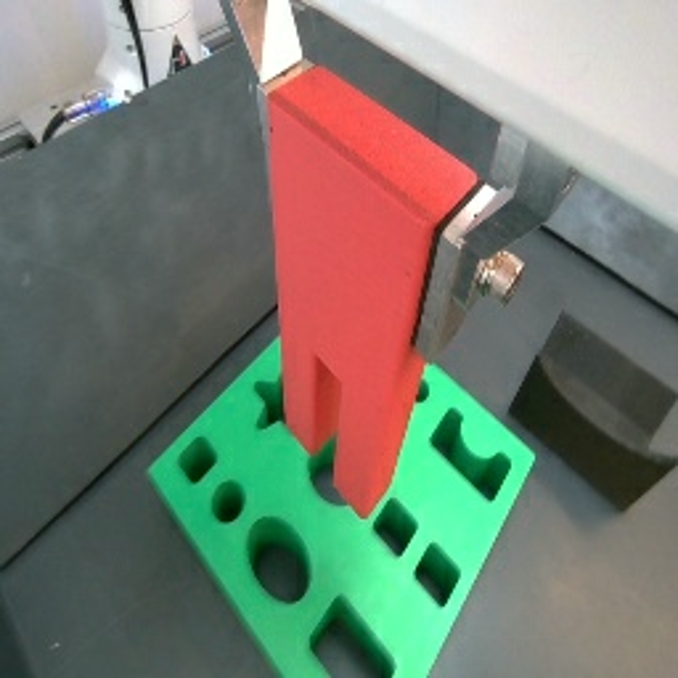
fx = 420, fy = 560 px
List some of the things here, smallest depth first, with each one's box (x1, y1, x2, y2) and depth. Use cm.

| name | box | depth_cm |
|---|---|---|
| green shape sorter board | [148, 342, 532, 678] | 34.9 |
| black curved block | [511, 315, 678, 508] | 42.8 |

